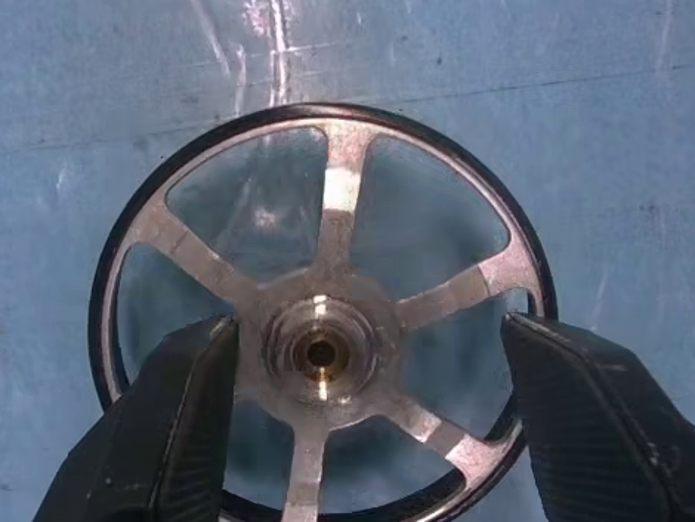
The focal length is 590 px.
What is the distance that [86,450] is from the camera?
0.067 m

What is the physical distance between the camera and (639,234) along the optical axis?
0.451 feet

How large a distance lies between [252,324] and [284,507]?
0.036 m

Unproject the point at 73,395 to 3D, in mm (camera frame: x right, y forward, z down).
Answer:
(-62, 128, 31)

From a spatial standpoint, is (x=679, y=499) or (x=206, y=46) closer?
(x=679, y=499)

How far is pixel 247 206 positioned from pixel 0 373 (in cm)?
6.8

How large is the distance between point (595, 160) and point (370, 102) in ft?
0.171

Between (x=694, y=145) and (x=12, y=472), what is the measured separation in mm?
174

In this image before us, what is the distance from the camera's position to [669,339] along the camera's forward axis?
140 mm

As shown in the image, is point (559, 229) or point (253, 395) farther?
point (559, 229)

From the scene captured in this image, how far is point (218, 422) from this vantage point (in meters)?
0.082

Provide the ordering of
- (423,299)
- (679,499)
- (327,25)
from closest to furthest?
(679,499) → (423,299) → (327,25)

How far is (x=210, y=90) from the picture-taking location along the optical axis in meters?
0.126

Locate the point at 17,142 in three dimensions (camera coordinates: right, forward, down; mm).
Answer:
(-72, 123, -26)

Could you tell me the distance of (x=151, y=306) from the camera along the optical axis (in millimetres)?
126

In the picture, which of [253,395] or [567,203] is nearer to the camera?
[253,395]

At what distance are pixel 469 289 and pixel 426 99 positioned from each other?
4.6cm

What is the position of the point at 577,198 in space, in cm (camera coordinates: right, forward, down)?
(5.2, 13.5, -1.4)

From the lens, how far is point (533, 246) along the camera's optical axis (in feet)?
0.374

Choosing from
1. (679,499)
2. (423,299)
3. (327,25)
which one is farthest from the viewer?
(327,25)

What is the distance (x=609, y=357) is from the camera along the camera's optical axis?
0.081 metres

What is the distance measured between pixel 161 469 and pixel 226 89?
88 mm

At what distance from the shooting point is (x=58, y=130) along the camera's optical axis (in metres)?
0.124
